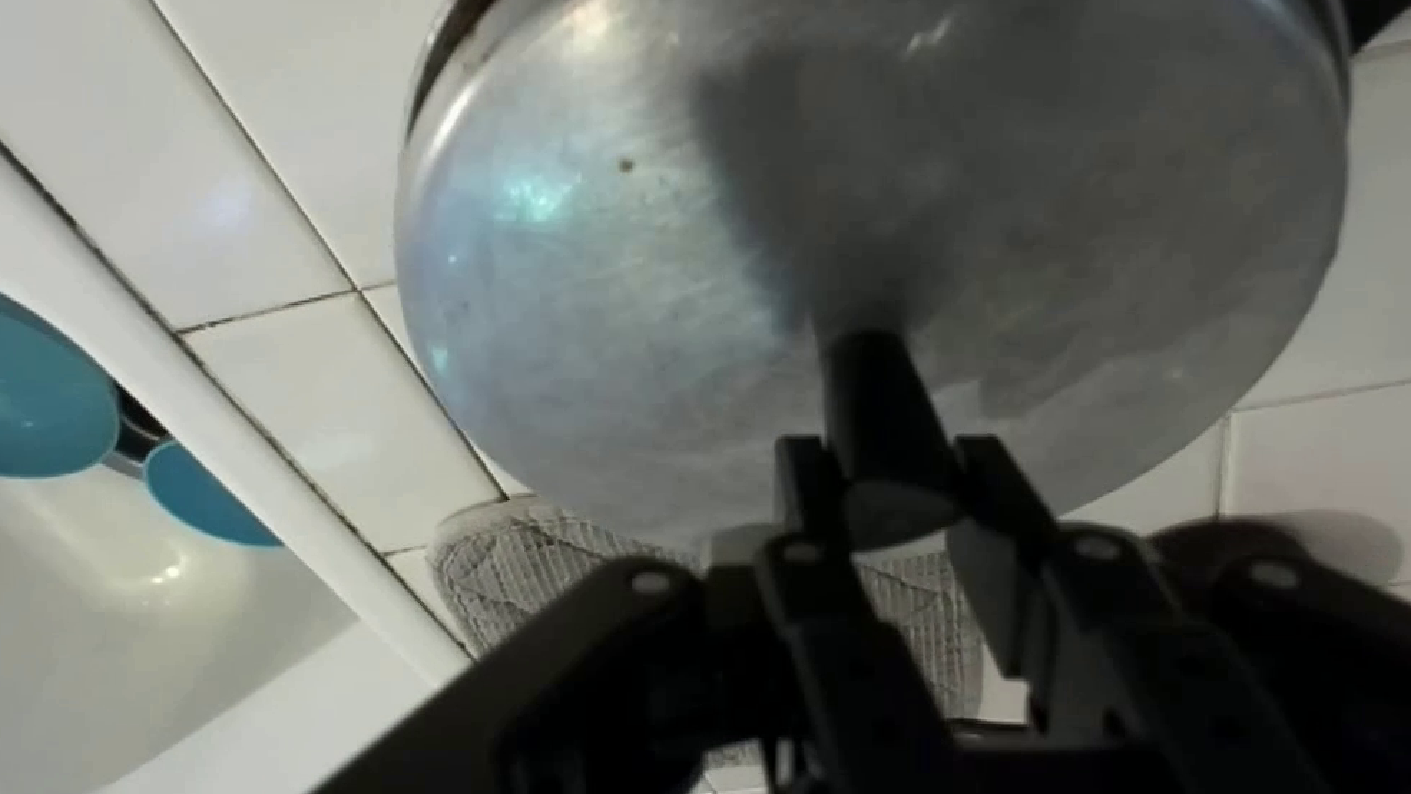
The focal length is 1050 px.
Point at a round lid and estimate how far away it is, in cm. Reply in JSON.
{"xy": [920, 101], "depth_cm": 15.1}
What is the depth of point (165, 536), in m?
0.690
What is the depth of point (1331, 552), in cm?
35.5
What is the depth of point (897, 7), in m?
0.141
